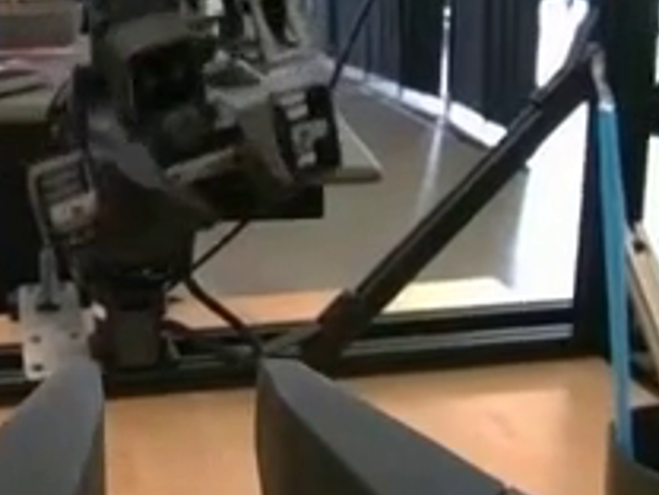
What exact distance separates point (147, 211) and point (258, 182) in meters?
0.064

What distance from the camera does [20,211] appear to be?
1082 millimetres

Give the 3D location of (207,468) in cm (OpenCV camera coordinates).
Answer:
(-8.0, 14.1, 66.3)

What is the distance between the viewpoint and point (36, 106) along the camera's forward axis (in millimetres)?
1079

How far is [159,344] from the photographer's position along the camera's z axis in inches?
30.43

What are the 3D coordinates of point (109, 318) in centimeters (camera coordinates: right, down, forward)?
(-16.4, 5.3, 74.9)

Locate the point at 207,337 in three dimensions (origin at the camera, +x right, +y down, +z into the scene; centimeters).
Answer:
(-9.8, 7.1, 80.7)

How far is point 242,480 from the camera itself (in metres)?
0.654

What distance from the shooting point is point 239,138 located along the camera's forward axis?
59.0cm

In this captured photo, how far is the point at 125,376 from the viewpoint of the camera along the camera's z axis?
756 mm

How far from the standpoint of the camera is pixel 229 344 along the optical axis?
31.69 inches

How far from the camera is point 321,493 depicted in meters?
0.087

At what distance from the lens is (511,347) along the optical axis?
841 millimetres
